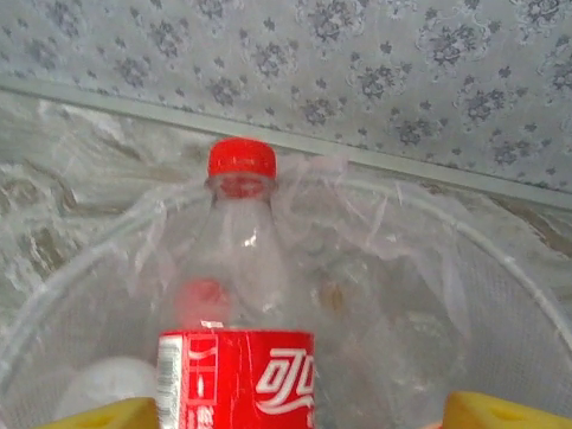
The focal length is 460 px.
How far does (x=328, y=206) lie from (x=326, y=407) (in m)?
0.115

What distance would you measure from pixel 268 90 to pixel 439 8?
21.2 cm

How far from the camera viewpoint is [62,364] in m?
0.208

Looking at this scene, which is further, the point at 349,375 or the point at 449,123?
the point at 449,123

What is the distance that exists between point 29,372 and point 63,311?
0.092ft

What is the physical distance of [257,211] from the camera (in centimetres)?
19.8

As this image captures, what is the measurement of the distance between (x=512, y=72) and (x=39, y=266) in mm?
520

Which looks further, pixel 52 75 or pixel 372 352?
pixel 52 75

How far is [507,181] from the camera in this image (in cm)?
56.9

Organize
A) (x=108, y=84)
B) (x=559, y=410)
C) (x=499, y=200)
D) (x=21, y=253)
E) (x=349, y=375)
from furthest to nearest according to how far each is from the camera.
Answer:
(x=108, y=84)
(x=499, y=200)
(x=21, y=253)
(x=349, y=375)
(x=559, y=410)

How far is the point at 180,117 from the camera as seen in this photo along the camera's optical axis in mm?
595

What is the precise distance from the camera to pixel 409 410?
0.251 m

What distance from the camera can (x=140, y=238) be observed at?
213 mm

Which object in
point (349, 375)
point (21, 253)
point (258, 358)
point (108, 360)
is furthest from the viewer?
point (21, 253)

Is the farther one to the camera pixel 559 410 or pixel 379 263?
pixel 379 263

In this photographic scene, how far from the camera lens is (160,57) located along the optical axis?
541 mm

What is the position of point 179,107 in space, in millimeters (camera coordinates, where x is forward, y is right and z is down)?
(607, -137, -137)

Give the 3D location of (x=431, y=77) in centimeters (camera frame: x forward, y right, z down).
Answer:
(47.2, 14.8, -13.8)

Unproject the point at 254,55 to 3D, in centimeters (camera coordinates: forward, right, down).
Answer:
(50.4, -3.4, -16.9)

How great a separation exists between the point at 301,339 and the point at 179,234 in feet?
0.283

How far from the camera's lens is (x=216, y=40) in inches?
19.65

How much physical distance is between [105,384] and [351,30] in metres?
0.372

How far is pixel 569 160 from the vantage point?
527mm
